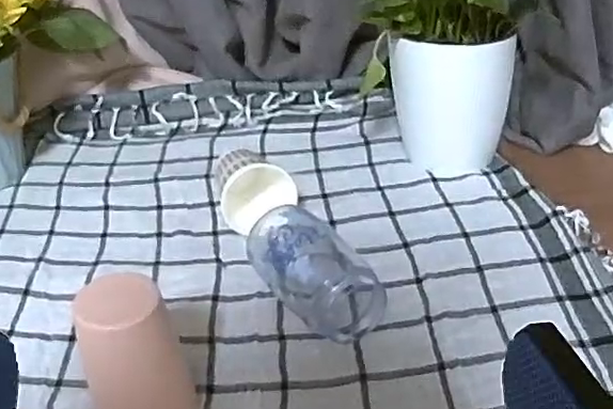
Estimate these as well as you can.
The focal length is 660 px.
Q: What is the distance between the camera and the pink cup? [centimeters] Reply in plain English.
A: I'd estimate 37.4cm.
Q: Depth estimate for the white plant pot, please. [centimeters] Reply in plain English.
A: It's roughly 63.9cm from the lens.
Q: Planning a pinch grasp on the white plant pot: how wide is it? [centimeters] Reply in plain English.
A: 12.1cm or so.
